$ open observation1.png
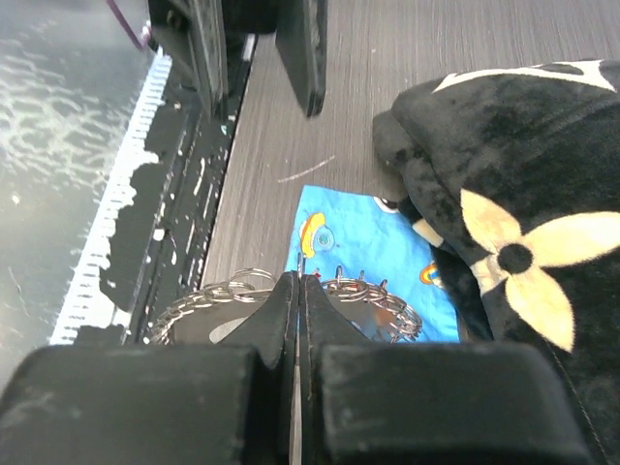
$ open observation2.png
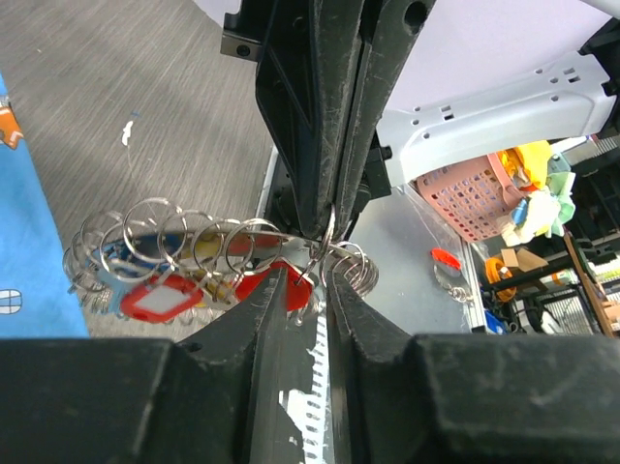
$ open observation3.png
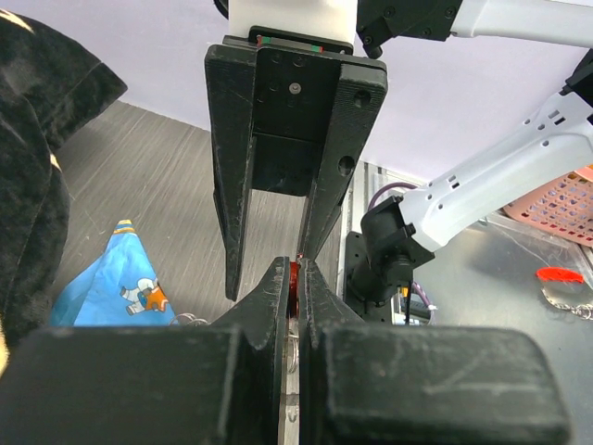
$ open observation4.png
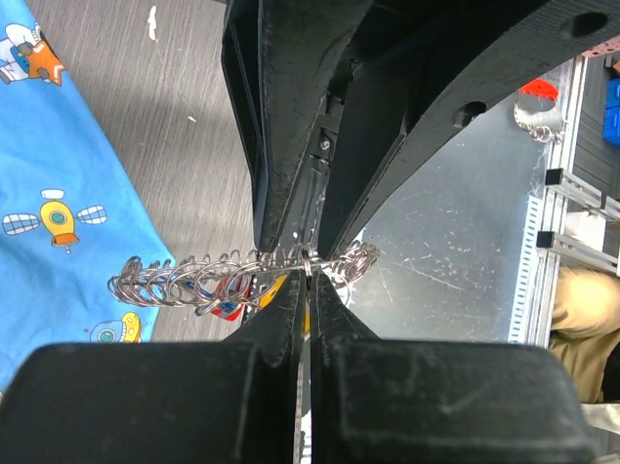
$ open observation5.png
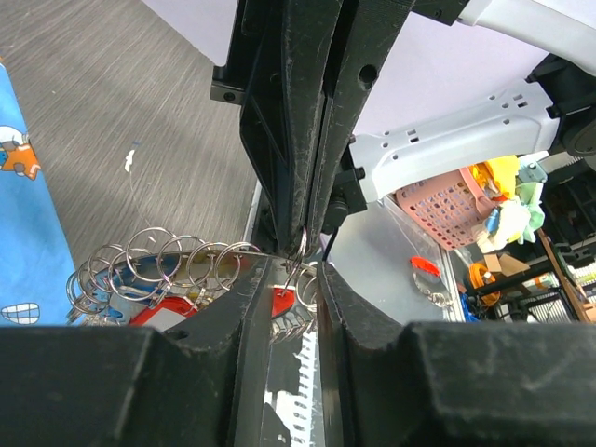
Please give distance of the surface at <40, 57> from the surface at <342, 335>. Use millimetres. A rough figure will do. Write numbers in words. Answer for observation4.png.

three hundred forty-two millimetres

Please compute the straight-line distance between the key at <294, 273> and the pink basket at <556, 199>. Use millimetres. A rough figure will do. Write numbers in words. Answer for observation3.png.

seven hundred seventy-five millimetres

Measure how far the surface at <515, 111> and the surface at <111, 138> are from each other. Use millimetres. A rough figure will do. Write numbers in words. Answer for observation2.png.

three hundred fifty-seven millimetres

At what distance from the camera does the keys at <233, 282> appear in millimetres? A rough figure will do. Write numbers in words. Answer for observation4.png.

one hundred sixty-six millimetres

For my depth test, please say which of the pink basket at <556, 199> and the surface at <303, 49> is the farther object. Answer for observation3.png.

the pink basket at <556, 199>

